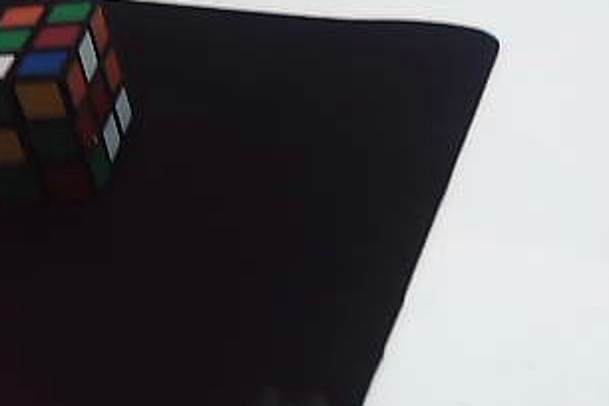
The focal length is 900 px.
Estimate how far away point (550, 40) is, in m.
0.428
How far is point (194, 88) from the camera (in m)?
0.411
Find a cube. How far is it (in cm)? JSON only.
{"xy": [16, 92], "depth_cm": 32.0}
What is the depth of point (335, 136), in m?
0.371
